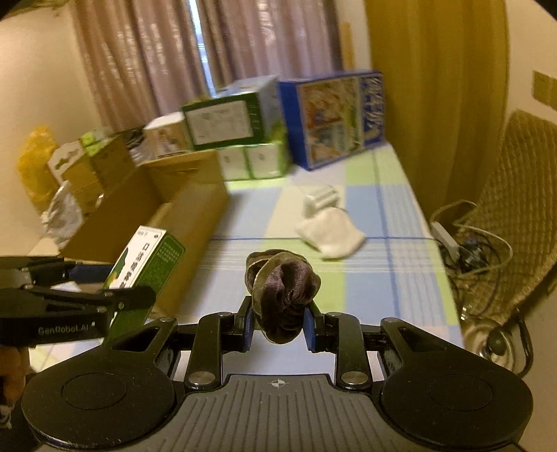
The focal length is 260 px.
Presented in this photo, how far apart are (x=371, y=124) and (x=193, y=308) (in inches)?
24.77

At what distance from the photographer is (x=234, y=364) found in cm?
30.7

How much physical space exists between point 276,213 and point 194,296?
0.236 meters

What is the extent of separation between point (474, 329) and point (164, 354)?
568mm

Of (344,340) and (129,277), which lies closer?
(344,340)

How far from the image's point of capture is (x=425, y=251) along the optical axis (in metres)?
0.391

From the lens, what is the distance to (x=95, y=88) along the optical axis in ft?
4.592

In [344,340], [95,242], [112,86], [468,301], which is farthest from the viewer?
[112,86]

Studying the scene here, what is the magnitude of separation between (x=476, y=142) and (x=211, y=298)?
944mm

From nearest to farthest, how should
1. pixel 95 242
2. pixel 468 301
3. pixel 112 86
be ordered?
pixel 95 242, pixel 468 301, pixel 112 86

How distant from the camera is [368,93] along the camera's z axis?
57.4cm

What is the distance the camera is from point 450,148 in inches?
27.64

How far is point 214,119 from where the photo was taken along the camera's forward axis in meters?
0.555

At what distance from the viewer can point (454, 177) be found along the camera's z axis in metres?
0.768

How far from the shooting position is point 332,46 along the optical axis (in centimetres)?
114.8

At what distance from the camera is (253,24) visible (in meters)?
1.103

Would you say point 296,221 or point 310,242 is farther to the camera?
point 296,221

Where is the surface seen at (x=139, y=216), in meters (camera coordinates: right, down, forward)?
(-0.332, -0.058, 0.566)

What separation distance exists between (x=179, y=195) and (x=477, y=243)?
92.9 centimetres

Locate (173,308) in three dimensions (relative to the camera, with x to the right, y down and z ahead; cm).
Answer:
(-16.2, 10.6, 37.4)

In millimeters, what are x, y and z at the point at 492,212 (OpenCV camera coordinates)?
(714, -92, 647)

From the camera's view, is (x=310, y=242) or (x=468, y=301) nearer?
(x=310, y=242)

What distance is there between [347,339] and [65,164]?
181.3 cm
